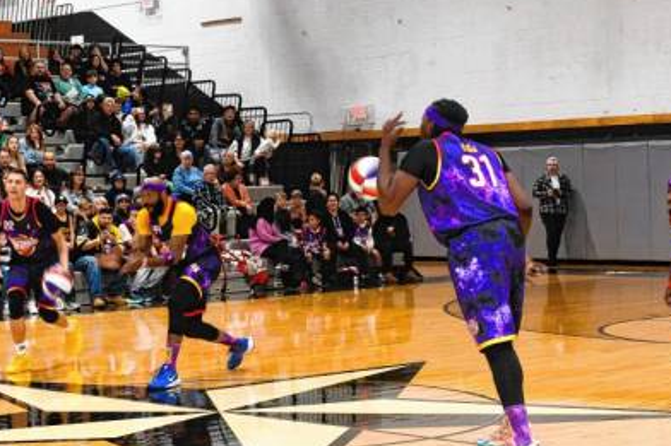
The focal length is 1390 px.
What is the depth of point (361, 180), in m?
7.477
